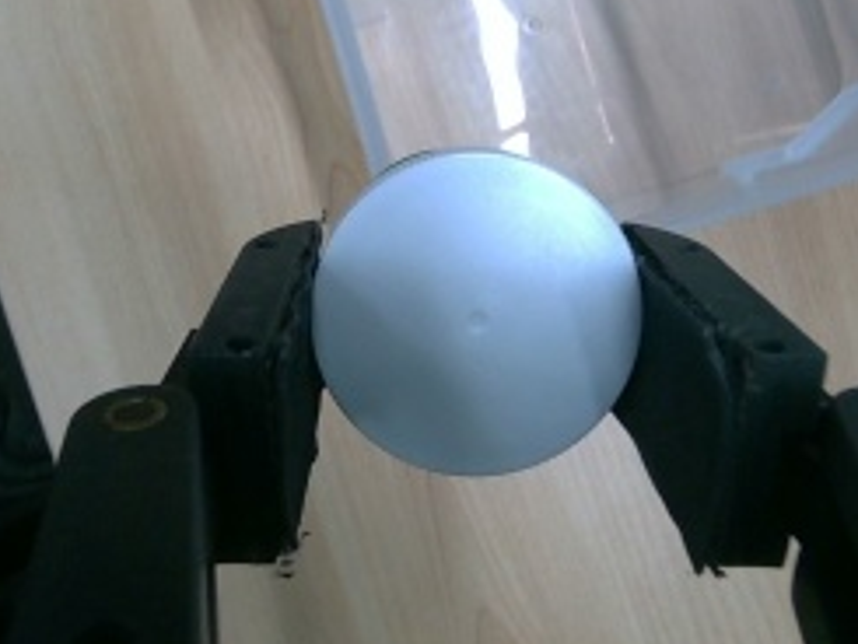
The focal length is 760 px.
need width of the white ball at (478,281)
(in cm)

Approx. 3.8 centimetres

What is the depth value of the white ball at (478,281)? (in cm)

Approx. 8.7 centimetres

